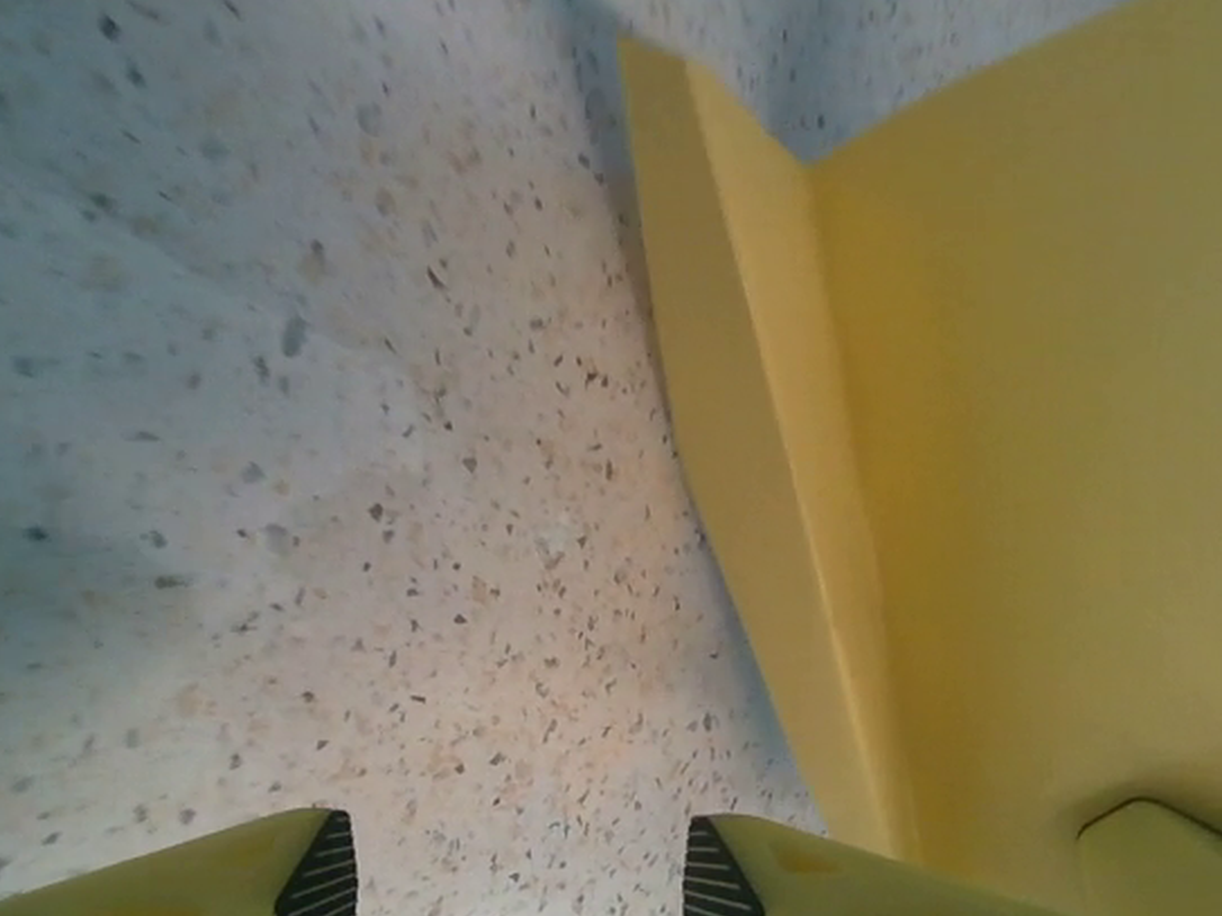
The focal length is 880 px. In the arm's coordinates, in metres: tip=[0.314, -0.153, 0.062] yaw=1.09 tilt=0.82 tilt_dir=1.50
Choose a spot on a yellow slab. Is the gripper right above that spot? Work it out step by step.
Yellow slab: at (946, 336)
Spot straight below the gripper: (278, 718)
Gap right in the image ~ 0.105 m
Gap up in the image ~ 0.057 m
Image right, in the arm's axes = (cos(yaw), sin(yaw)) = (cos(1.09), sin(1.09)) = (0.462, 0.887)
Image up, in the arm's axes = (-sin(yaw), cos(yaw)) = (-0.887, 0.462)
Move = gap right * image right + gap up * image up = 0.105 * (0.462, 0.887) + 0.057 * (-0.887, 0.462) = (-0.002, 0.119) m
Goal = tip + move = (0.314, -0.153) + (-0.002, 0.119) = (0.312, -0.034) m
Distance to move = sqrt((-0.002)**2 + 0.119**2) = 0.119 m
Lined up (within 0.02 m)? 0.119 >= 0.02, so no
